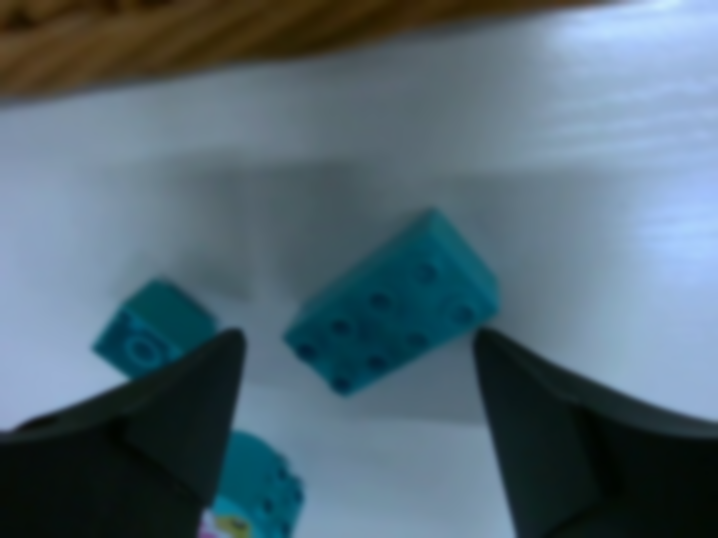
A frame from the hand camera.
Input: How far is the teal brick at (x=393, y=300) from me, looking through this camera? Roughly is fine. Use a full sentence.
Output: The camera depth at the teal brick at (x=393, y=300) is 13 cm.
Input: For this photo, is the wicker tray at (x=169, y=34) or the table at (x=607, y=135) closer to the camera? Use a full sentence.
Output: Between the wicker tray at (x=169, y=34) and the table at (x=607, y=135), the one more in the foreground is the wicker tray.
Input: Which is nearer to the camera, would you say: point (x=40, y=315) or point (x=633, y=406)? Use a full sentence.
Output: For point (x=40, y=315) versus point (x=633, y=406), closer to the camera is point (x=633, y=406).
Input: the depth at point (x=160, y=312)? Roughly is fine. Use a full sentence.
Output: The camera sees point (x=160, y=312) at a depth of 16 cm.
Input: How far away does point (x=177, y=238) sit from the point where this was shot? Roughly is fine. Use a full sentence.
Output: The depth of point (x=177, y=238) is 16 cm.
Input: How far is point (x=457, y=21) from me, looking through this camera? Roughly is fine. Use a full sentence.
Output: In this image, the depth of point (x=457, y=21) is roughly 11 cm.
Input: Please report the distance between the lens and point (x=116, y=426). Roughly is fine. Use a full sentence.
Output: Point (x=116, y=426) sits 7 cm from the camera.
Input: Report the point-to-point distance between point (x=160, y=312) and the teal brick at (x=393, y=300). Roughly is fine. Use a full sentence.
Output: The distance of point (x=160, y=312) from the teal brick at (x=393, y=300) is about 9 cm.
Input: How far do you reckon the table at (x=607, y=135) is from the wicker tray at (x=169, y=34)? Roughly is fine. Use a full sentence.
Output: The Euclidean distance from the table at (x=607, y=135) to the wicker tray at (x=169, y=34) measures 10 cm.
